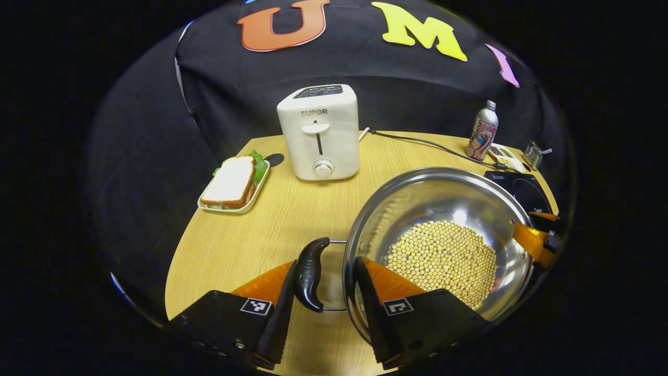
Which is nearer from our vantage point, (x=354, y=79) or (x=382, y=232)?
(x=382, y=232)

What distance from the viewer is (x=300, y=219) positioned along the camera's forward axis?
236 millimetres

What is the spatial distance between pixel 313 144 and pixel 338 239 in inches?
5.95

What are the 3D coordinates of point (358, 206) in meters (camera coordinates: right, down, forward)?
(0.037, 0.026, 0.245)

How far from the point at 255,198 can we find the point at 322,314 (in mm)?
222

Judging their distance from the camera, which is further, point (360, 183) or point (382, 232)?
point (360, 183)

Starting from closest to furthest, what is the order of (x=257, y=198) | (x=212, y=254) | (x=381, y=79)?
(x=212, y=254) → (x=257, y=198) → (x=381, y=79)

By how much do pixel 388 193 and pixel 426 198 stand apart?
0.222 ft

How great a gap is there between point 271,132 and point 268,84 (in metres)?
0.192

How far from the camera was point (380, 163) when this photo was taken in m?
0.317

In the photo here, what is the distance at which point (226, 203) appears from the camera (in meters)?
0.232

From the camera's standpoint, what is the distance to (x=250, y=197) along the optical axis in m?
0.255

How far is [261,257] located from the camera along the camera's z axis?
19.2 centimetres

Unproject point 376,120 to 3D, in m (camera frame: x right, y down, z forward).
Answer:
(0.143, -0.266, 0.500)

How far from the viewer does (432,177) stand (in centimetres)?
17.5

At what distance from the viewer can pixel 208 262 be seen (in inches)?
7.07

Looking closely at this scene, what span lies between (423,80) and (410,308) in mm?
627

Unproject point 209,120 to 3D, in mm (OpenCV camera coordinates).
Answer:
(-453, -294, 433)

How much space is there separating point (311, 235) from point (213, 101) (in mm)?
603

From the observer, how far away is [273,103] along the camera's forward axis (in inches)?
17.45

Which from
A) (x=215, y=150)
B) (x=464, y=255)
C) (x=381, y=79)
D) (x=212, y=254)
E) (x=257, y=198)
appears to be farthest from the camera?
(x=215, y=150)

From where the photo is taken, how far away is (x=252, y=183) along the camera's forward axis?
0.269m

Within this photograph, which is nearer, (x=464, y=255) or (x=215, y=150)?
(x=464, y=255)
